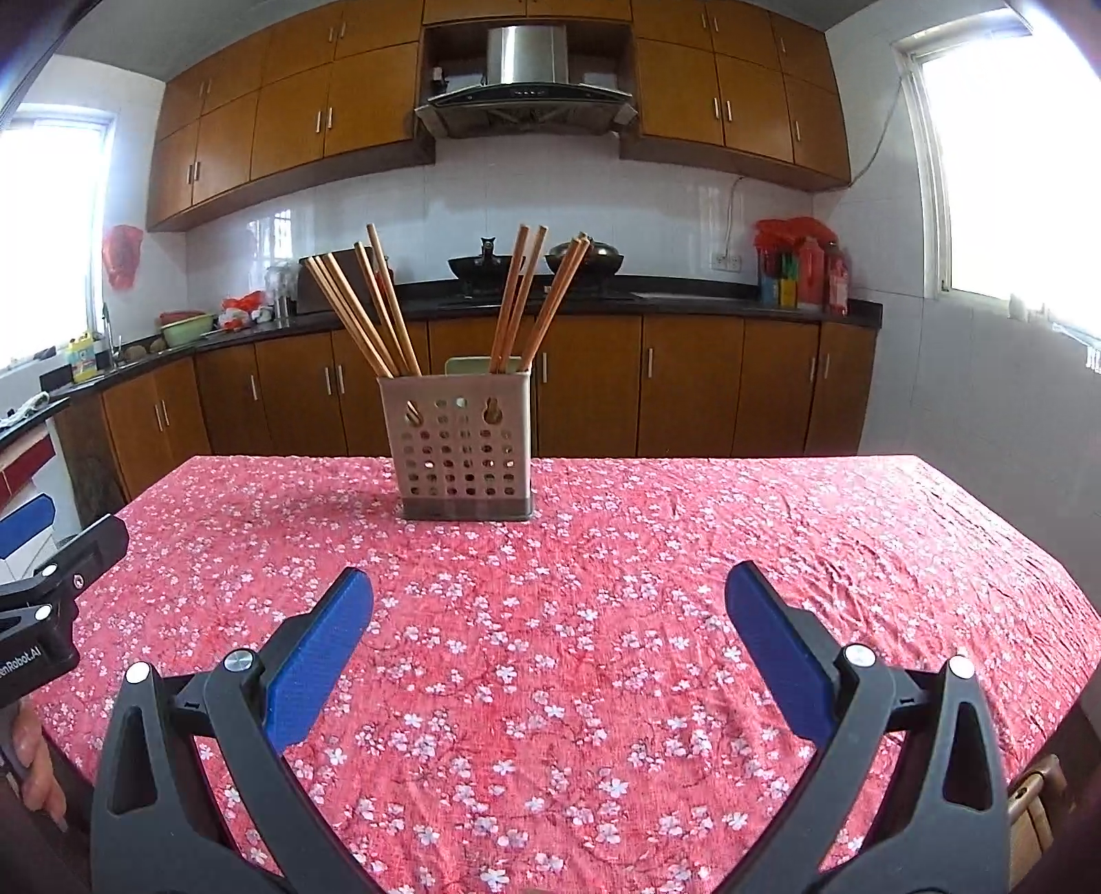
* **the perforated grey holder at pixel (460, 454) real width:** 12.9 cm
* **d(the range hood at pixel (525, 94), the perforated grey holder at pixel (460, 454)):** 158.2 cm
